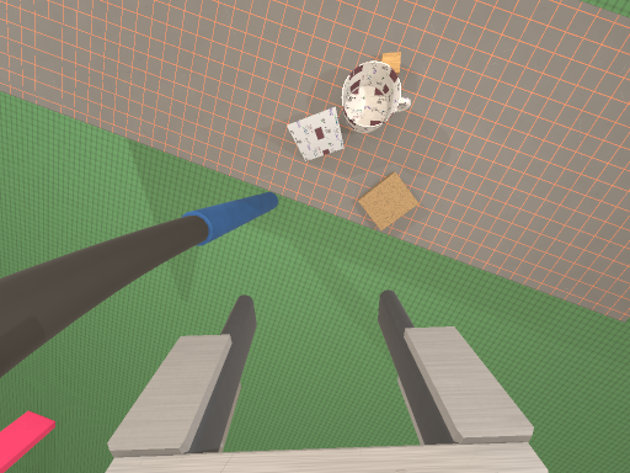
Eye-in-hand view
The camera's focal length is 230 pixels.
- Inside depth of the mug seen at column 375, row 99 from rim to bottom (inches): 3.7
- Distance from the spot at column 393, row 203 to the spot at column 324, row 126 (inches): 8.5
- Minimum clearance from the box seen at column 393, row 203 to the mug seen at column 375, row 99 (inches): 3.7
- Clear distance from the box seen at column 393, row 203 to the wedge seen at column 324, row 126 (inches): 4.2
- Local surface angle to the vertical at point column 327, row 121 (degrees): 30
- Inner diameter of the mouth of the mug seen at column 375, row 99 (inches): 3.8
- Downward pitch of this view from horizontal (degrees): 73
